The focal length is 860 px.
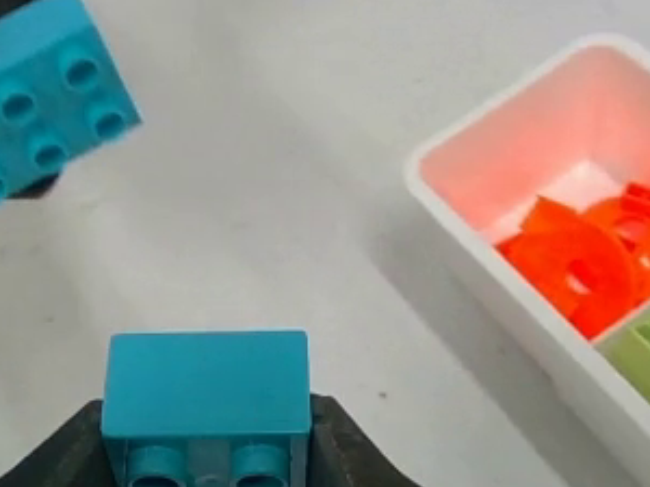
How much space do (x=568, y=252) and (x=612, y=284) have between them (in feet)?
0.066

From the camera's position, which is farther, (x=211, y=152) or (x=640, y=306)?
(x=211, y=152)

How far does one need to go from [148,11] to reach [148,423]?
414 mm

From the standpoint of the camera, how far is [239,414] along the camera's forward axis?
128 millimetres

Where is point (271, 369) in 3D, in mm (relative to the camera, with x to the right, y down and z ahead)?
(-8, 20, 134)

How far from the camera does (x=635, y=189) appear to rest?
13.16 inches

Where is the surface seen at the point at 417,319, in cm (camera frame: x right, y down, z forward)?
(3.7, 3.1, 35.0)

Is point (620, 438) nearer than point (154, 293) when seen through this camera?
Yes

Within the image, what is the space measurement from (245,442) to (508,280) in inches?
6.57

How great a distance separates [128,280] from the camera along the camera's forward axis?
0.395 m

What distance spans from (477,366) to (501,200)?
69 mm

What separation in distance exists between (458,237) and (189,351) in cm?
17.1

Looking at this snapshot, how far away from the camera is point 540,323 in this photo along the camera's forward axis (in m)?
0.267

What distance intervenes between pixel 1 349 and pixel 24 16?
0.237 meters

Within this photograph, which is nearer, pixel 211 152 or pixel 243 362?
pixel 243 362

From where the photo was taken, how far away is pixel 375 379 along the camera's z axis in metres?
0.339

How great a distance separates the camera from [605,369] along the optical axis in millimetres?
255

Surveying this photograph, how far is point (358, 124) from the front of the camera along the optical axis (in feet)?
1.357

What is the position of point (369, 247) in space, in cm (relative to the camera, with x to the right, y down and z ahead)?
(1.8, 0.2, 37.4)

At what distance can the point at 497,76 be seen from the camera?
40.9 centimetres

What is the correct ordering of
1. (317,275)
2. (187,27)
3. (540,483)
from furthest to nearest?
(187,27) > (317,275) > (540,483)

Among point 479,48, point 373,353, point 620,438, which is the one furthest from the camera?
point 479,48

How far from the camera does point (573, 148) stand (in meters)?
0.358
